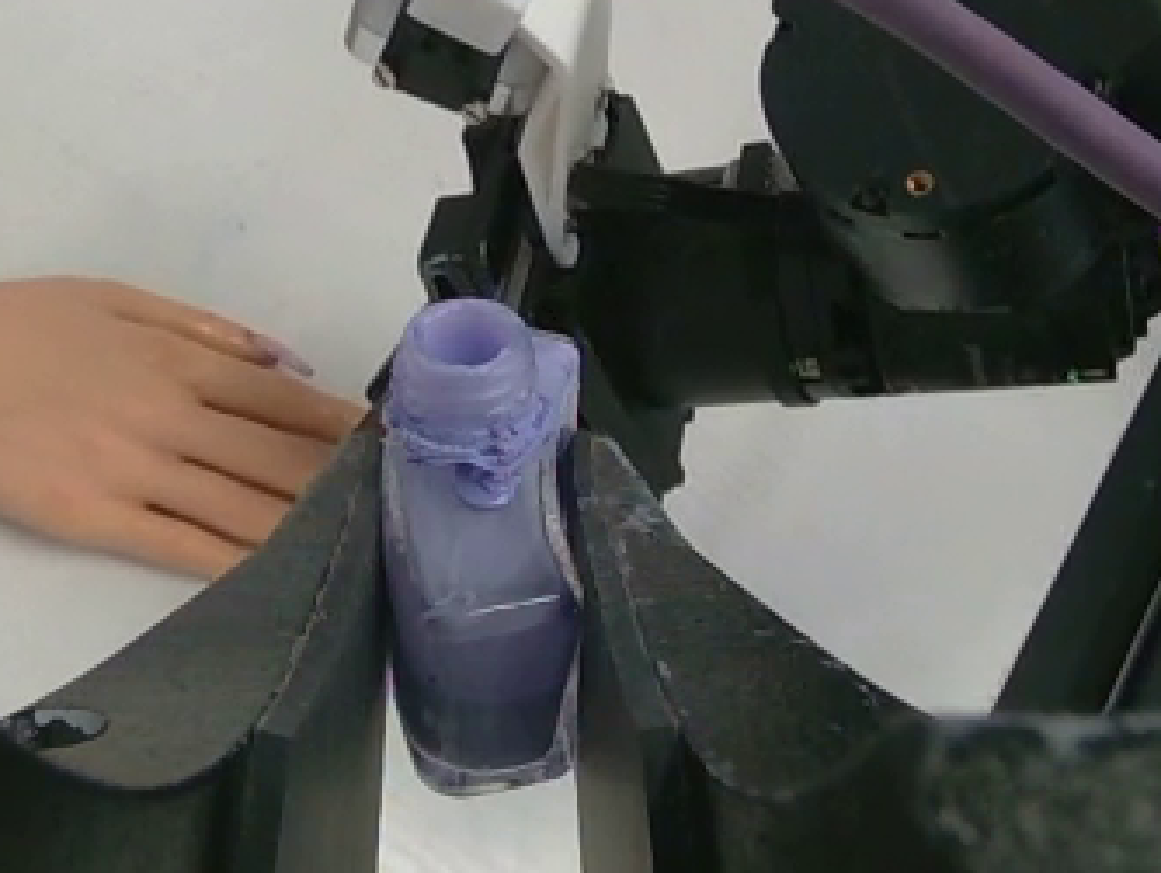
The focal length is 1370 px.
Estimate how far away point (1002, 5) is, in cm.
21.9
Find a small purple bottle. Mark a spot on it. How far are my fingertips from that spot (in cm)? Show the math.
Where the fingertips would meet: pixel (483, 467), depth ≈ 14.9 cm
Small purple bottle: pixel (484, 603), depth ≈ 11.8 cm
Forward = object depth - fingertip depth = 11.8 - 14.9 = -3.1 cm
Right of the fingertips ≈ 0.0 cm
Down from the fingertips ≈ 0.8 cm
Distance = sqrt(forward^2 + right^2 + down^2) = sqrt((-3.1)^2 + 0.0^2 + 0.8^2) = 3.2 cm
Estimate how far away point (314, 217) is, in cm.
49.5
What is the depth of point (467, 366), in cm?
12.1
